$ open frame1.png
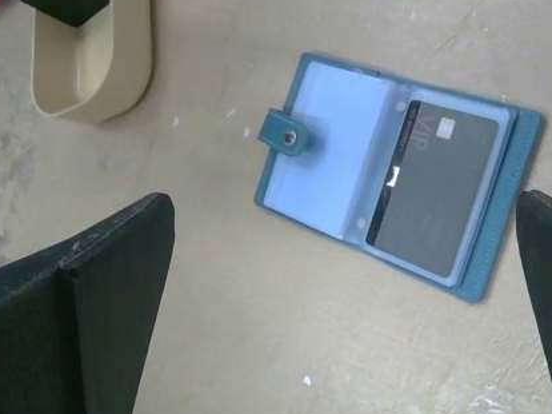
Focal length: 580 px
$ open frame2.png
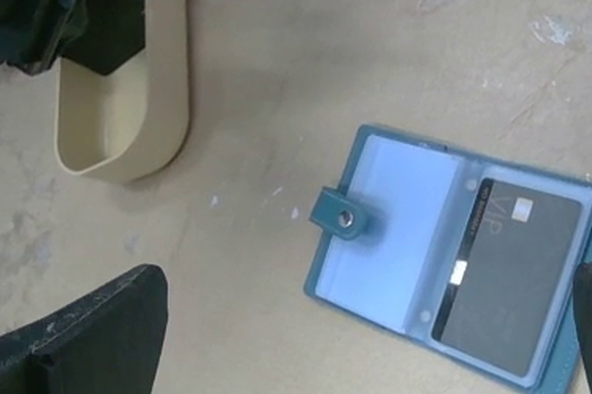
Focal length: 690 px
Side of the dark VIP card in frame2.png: right.
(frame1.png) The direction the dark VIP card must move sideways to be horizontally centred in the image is left.
